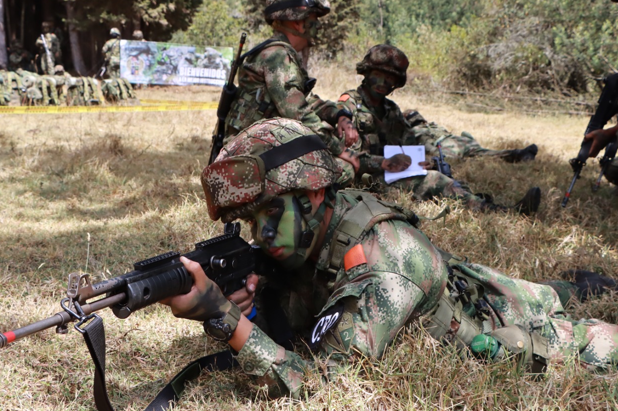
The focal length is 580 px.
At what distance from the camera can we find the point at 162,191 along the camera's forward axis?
5.94 meters

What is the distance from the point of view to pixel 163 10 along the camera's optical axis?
20931 millimetres

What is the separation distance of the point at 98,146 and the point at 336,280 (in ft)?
19.9

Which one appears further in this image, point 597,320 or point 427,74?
point 427,74

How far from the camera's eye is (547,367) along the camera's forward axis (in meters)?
2.59

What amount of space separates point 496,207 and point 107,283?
168 inches

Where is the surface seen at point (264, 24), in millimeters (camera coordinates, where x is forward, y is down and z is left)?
(25275, -7854, 1952)

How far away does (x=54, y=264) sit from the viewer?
402 cm

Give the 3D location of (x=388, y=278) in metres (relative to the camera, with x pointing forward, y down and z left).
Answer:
(2.30, 0.29, -0.31)

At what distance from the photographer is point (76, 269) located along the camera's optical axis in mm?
3945

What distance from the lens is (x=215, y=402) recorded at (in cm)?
254

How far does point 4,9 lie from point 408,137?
2035cm

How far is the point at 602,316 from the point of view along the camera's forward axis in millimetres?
3466

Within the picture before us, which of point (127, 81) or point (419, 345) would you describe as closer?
point (419, 345)

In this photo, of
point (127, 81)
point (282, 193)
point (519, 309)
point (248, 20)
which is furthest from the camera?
point (248, 20)

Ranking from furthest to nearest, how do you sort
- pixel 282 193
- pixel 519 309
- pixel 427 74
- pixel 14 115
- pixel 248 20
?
pixel 248 20
pixel 427 74
pixel 14 115
pixel 519 309
pixel 282 193

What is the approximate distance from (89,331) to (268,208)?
2.74 feet

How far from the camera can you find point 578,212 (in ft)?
17.5

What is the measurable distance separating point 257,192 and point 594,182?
17.5ft

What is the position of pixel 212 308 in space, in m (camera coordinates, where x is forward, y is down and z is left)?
(2.23, 0.39, 0.37)

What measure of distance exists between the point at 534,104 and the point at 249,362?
1509cm

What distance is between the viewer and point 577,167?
226 inches

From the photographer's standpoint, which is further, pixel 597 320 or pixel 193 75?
pixel 193 75
